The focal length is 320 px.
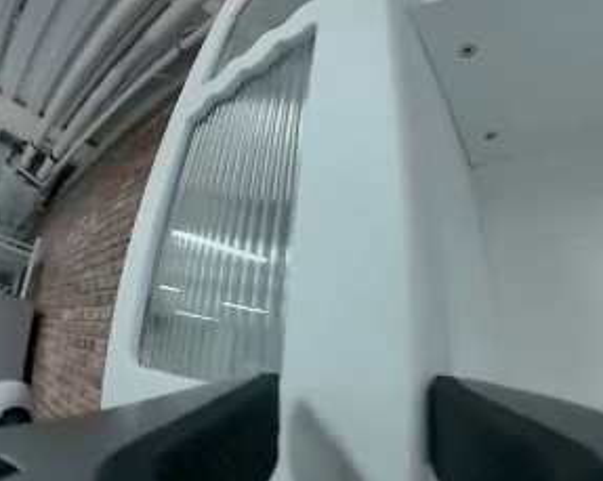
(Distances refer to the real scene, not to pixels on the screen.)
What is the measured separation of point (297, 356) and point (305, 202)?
0.063 metres

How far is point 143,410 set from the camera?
67 mm

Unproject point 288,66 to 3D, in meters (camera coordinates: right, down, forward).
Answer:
(-0.014, -0.146, 0.247)

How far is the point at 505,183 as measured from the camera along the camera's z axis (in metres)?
0.321

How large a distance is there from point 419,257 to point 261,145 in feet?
0.542

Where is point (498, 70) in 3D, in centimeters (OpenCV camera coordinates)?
(16.7, -14.9, 22.0)

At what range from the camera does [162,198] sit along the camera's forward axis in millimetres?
297

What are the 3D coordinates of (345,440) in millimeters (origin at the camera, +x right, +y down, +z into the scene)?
(14, 70, 101)

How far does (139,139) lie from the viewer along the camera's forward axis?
1.540 metres

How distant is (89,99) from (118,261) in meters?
1.061

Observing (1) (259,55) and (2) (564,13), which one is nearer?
(2) (564,13)

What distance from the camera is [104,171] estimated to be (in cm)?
179.4

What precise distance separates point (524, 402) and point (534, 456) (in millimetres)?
19

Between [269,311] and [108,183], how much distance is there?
5.925 ft

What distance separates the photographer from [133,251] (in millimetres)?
303

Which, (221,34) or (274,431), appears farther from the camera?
(221,34)

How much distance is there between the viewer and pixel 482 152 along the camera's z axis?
0.323 m

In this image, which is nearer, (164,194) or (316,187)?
(316,187)

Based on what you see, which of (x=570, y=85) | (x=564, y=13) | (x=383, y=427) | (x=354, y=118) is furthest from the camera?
(x=570, y=85)

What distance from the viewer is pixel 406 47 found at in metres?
0.140

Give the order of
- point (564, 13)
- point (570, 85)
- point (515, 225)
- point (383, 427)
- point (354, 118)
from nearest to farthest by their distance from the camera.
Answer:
point (383, 427) < point (354, 118) < point (564, 13) < point (570, 85) < point (515, 225)

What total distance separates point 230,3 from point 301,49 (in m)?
0.317

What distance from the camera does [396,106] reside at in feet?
0.409
